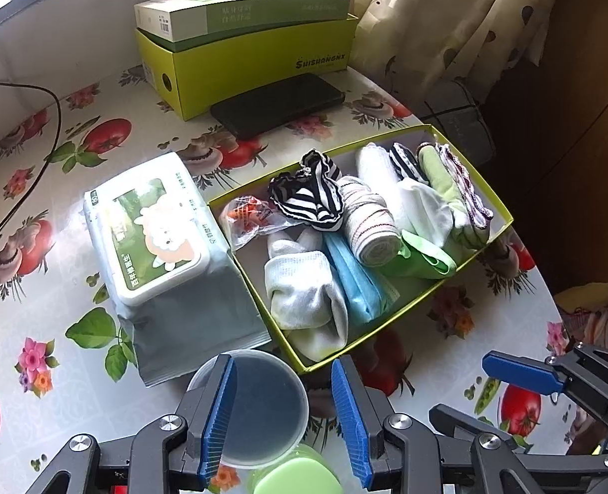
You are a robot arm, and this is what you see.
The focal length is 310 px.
the spot at [88, 266] camera depth: 23.1 cm
the spot at [425, 90] vs the spot at [172, 160] closest: the spot at [172, 160]
the spot at [206, 480]/the spot at [17, 307] farther from lens: the spot at [17, 307]
the spot at [242, 361] distance from viewpoint: 16.1 cm
the spot at [536, 226] depth value: 81.1 cm
distance the spot at [172, 160] to the spot at [17, 307]: 21.5 cm
